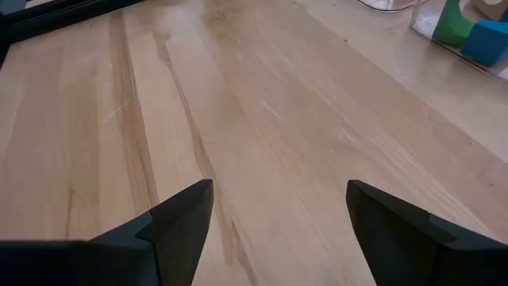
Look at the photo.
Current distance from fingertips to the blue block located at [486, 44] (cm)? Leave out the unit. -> 24.0
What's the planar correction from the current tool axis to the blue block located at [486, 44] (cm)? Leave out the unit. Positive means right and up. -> (+18.7, +5.8)
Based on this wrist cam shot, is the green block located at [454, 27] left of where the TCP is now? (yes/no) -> No.
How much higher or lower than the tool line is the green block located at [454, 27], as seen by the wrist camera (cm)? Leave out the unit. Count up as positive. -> +7.3
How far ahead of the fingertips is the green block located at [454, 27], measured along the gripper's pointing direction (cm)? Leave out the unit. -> 16.8
